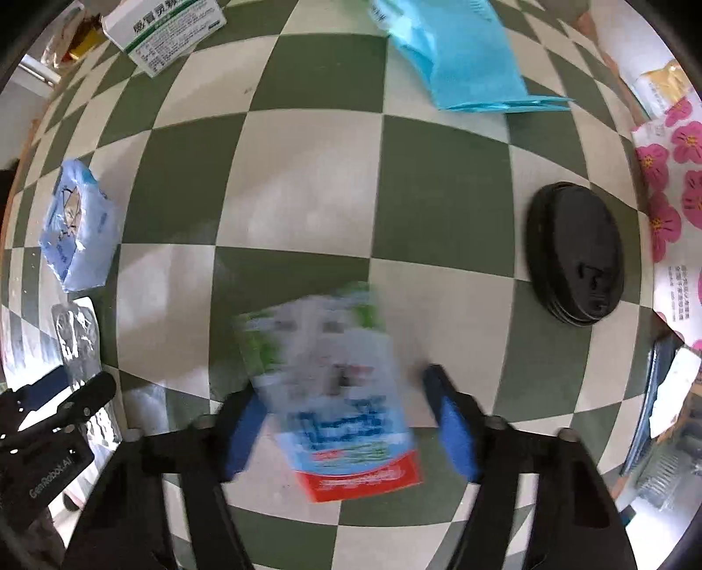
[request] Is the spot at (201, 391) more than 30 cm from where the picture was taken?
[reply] No.
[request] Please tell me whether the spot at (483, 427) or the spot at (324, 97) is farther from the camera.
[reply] The spot at (324, 97).
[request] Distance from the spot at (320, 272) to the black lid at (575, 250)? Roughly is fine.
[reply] 12 cm.
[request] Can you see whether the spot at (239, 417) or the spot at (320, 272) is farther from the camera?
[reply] The spot at (320, 272).
